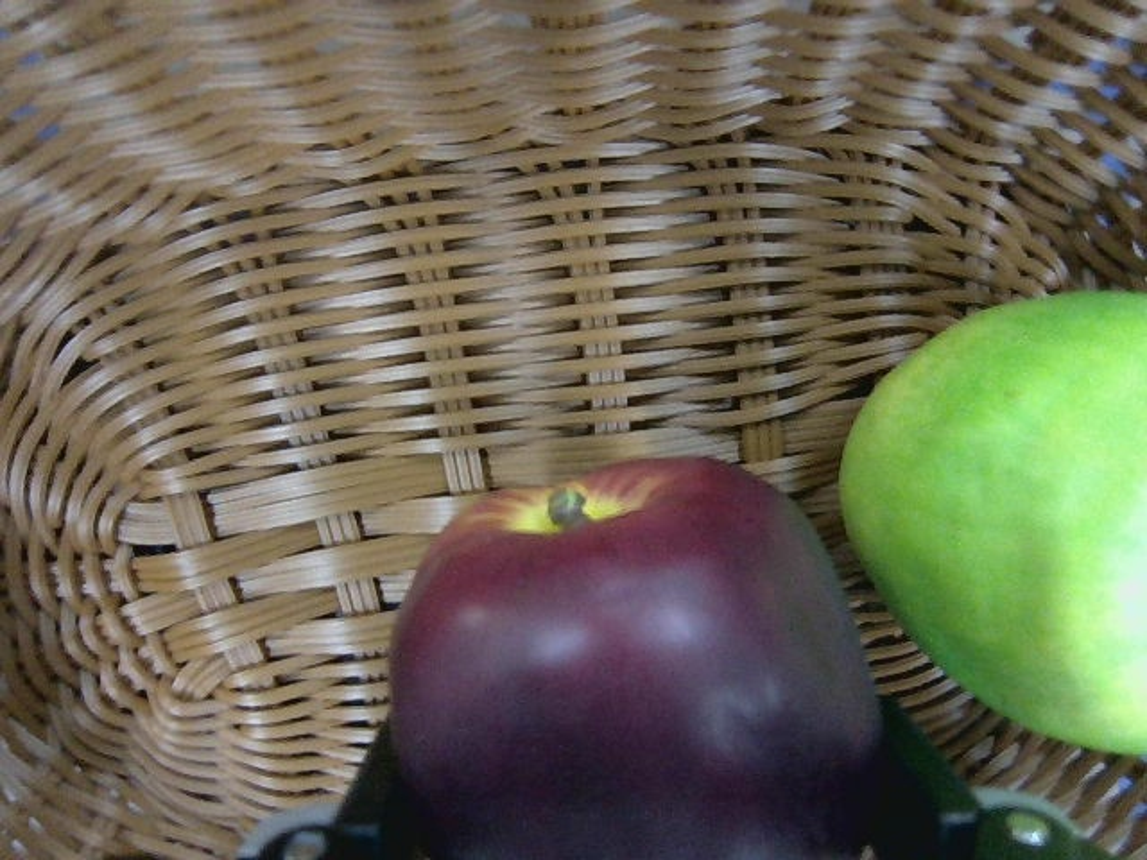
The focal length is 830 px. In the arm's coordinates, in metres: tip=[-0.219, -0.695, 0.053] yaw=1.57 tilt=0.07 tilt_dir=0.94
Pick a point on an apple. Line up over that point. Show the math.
Apple: at (631, 679)
Going straight down, the gripper lands at: (639, 732)
Error right in the picture ≈ -0.005 m
Error up in the picture ≈ 0.028 m
Picture right, in the arm's axes = (cos(yaw), sin(yaw)) = (cos(1.57), sin(1.57)) = (0.001, 1.000)
Picture up, in the arm's axes = (-sin(yaw), cos(yaw)) = (-1.000, 0.001)
Move = error right × picture right + error up × picture up = -0.005 × (0.001, 1.000) + 0.028 × (-1.000, 0.001) = (-0.028, -0.005) m
New position = tip + move = (-0.219, -0.695) + (-0.028, -0.005) = (-0.247, -0.700) m
Length of the move = √((-0.028)² + (-0.005)²) = 0.028 m
Lined up before moving (within 0.02 m)? 0.028 ≥ 0.02, so no
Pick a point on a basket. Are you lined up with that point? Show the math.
Basket: at (355, 267)
Going straight down, the gripper lands at: (639, 732)
Error right in the picture ≈ -0.055 m
Error up in the picture ≈ 0.091 m
Picture right, in the arm's axes = (cos(yaw), sin(yaw)) = (cos(1.57), sin(1.57)) = (0.001, 1.000)
Picture up, in the arm's axes = (-sin(yaw), cos(yaw)) = (-1.000, 0.001)
Move = error right × picture right + error up × picture up = -0.055 × (0.001, 1.000) + 0.091 × (-1.000, 0.001) = (-0.091, -0.055) m
New position = tip + move = (-0.219, -0.695) + (-0.091, -0.055) = (-0.310, -0.750) m
Length of the move = √((-0.091)² + (-0.055)²) = 0.106 m
Lined up (within 0.02 m)? 0.106 ≥ 0.02, so no
